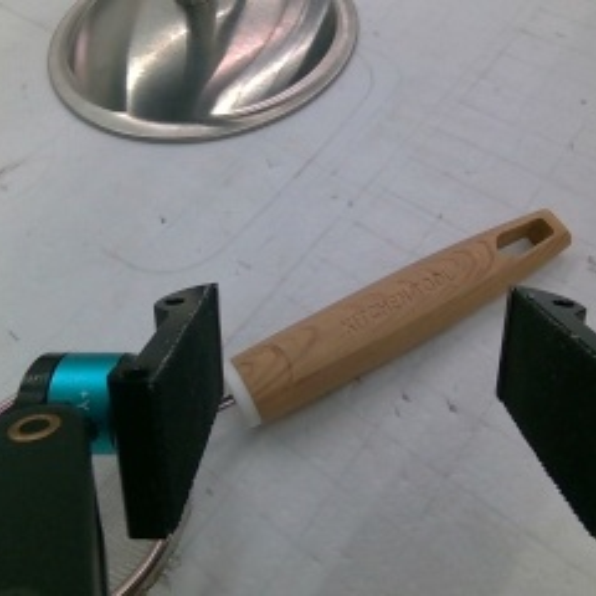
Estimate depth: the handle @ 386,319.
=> about 16.0 cm
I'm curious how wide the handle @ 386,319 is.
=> about 2.2 cm
